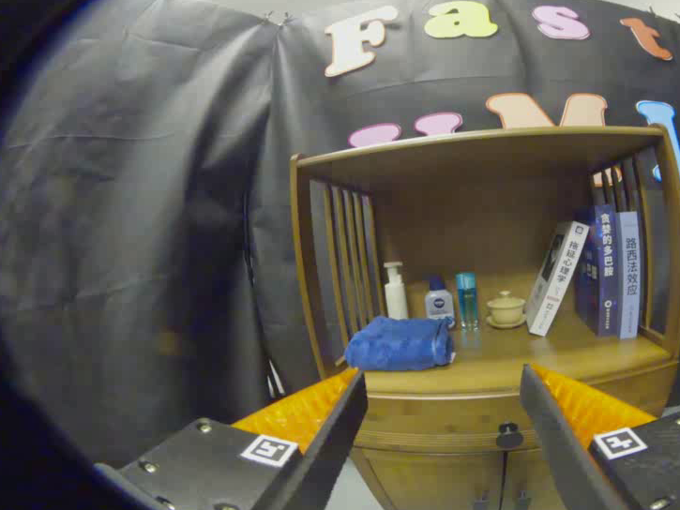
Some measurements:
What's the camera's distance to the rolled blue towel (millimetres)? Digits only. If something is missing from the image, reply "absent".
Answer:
455
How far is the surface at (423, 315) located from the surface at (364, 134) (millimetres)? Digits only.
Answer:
566
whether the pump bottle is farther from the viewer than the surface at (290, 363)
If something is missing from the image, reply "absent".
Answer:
no
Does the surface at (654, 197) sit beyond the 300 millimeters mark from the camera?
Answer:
yes
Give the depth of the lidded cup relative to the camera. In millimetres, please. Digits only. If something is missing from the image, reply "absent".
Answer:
533
